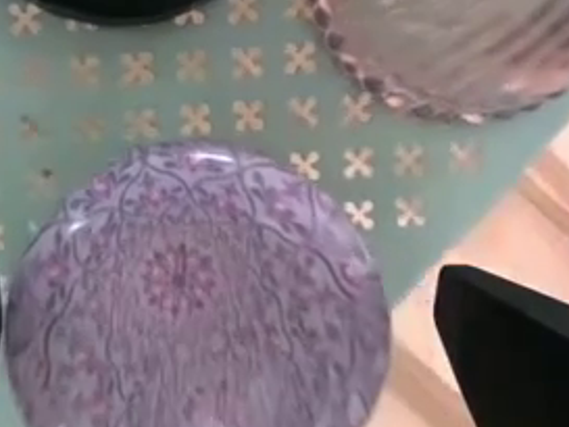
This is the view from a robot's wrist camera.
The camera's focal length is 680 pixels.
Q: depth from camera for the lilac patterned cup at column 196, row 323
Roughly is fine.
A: Roughly 10cm.
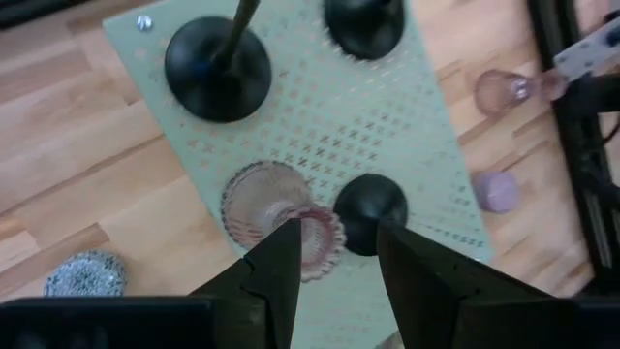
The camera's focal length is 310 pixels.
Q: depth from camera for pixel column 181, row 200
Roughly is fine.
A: Roughly 34cm.
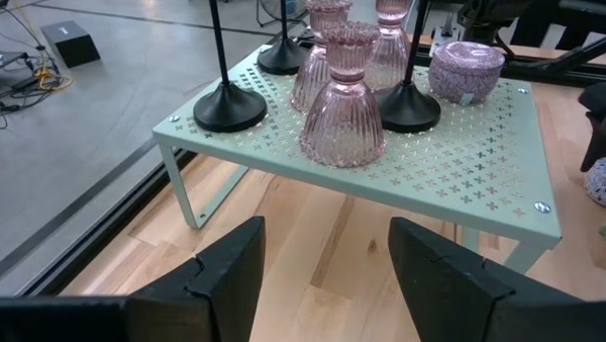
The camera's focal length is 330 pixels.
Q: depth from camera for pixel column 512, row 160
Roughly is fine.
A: Roughly 25cm.
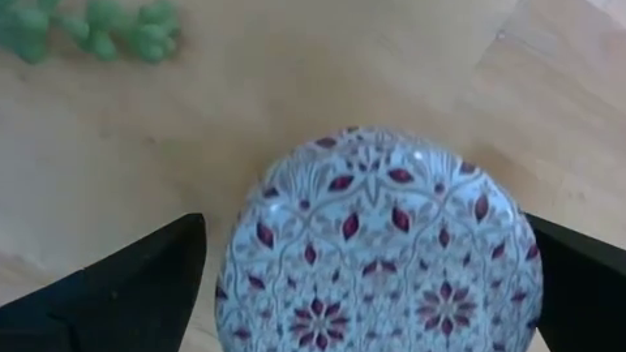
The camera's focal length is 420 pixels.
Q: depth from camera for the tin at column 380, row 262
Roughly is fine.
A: Roughly 7cm.
